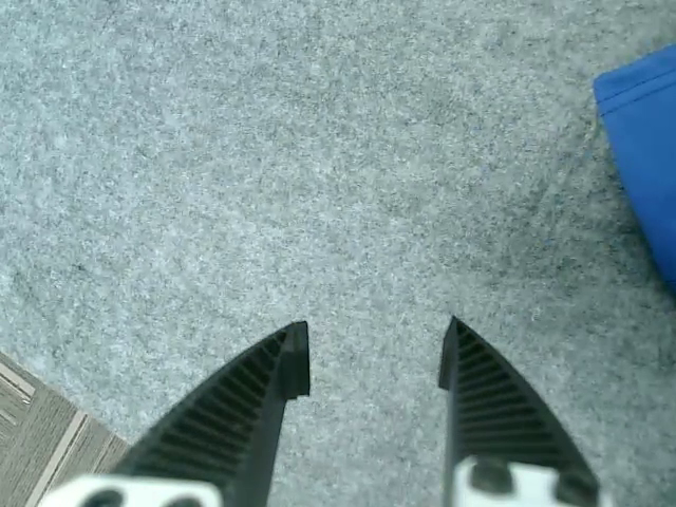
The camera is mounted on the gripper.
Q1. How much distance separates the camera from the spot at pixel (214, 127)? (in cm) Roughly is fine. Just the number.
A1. 28

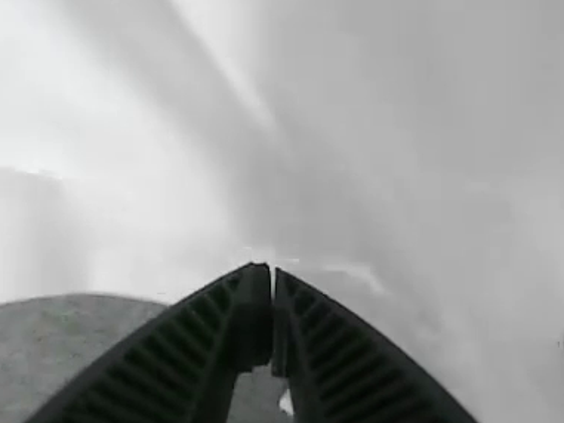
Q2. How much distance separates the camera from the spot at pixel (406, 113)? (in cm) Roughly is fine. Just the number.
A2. 12

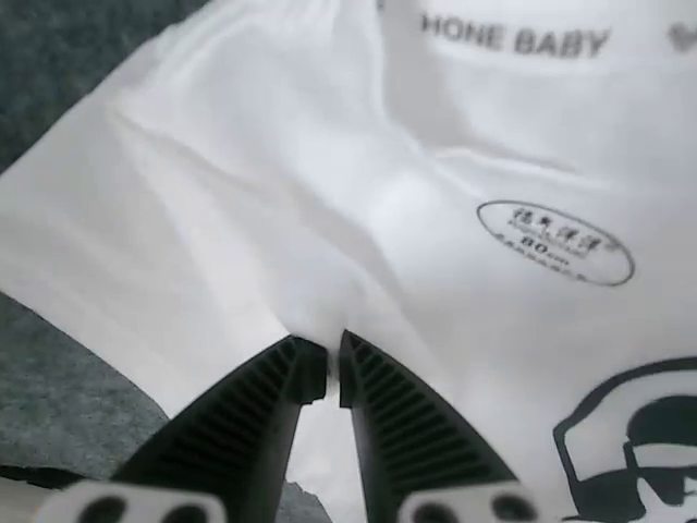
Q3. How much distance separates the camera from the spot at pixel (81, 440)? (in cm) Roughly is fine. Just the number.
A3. 20

